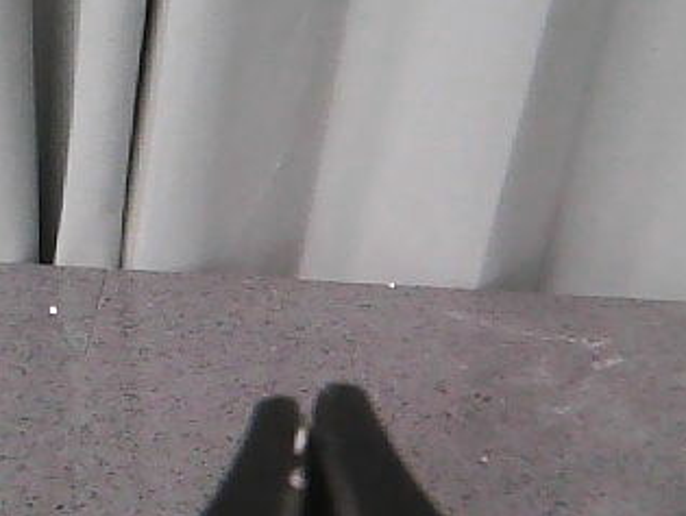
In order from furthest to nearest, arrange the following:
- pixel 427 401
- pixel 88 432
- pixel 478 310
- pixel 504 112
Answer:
pixel 478 310, pixel 504 112, pixel 427 401, pixel 88 432

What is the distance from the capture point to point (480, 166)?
26.45 inches

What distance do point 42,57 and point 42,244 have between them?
121 millimetres

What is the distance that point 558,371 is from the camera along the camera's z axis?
64.5 cm

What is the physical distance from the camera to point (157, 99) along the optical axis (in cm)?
62.8

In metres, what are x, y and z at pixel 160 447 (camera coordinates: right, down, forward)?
(-0.092, 0.095, 0.545)

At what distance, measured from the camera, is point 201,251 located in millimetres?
695

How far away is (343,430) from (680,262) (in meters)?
0.664

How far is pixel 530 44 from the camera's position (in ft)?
2.057

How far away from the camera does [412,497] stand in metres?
0.091

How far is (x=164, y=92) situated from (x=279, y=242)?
0.147m

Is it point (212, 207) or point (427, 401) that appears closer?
point (427, 401)

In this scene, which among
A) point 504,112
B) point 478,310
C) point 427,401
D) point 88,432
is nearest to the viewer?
point 88,432

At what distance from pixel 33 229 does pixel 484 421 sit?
12.04 inches

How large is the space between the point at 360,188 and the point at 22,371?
24.8 centimetres

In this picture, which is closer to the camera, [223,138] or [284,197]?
[223,138]

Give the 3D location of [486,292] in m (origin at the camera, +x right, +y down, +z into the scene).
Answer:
(0.094, 0.022, 0.711)

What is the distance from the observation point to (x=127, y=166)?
0.657 m

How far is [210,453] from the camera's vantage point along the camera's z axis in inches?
21.46

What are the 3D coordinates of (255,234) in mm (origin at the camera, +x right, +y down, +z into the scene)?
(-58, -16, 711)

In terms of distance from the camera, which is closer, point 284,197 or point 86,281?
point 86,281

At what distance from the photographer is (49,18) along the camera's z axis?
25.15 inches

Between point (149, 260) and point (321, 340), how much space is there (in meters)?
0.129
